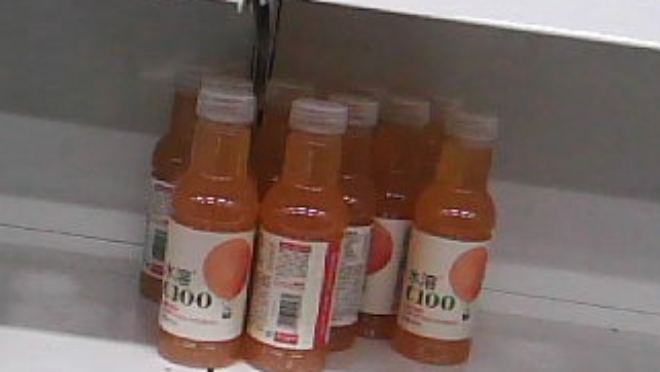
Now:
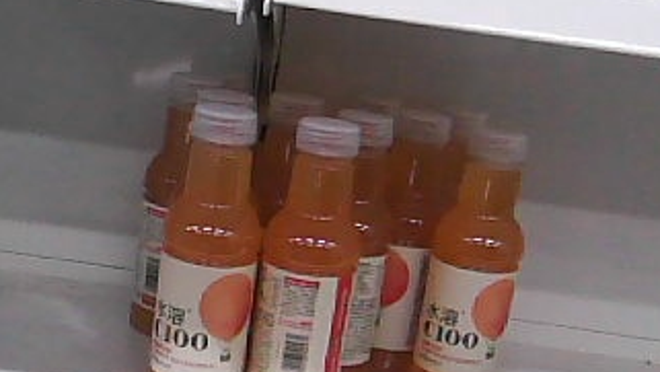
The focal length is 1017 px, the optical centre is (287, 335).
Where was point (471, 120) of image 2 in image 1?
[448, 104]
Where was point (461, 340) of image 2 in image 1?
[439, 302]
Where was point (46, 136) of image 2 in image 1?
[60, 121]
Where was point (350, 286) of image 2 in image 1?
[339, 251]
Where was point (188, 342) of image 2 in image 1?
[193, 300]
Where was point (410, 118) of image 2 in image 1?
[393, 102]
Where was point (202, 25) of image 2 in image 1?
[205, 20]
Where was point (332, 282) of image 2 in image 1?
[322, 247]
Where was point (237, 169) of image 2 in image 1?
[237, 145]
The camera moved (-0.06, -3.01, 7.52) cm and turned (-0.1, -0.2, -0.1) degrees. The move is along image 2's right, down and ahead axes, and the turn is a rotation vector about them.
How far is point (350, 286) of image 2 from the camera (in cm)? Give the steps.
In image 1: (339, 251)
Lens distortion: small
With the camera's turn undone = (339, 251) rotated by (0.1, 0.2, 0.1) degrees = (343, 249)
Parallax in y = 249 - 286 = -37 px
Pixels from centre = 249 - 335 = -86 px
Depth = (focal length · move down - pixels from centre · move ahead) / parallax = (1017 · (-3.01) - (-86) · 7.52) / (-37) = (-3061.17 - (-646.72)) / (-37) = -2414.45 / (-37) = 65.3 cm
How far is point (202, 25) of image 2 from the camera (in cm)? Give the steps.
In image 1: (205, 20)
Lens distortion: small
With the camera's turn undone = (205, 20) rotated by (0.1, 0.2, 0.1) degrees = (209, 18)
Parallax in x = 209 - 202 = 7 px, too small to triangulate
Depth ≈ 80.7 cm
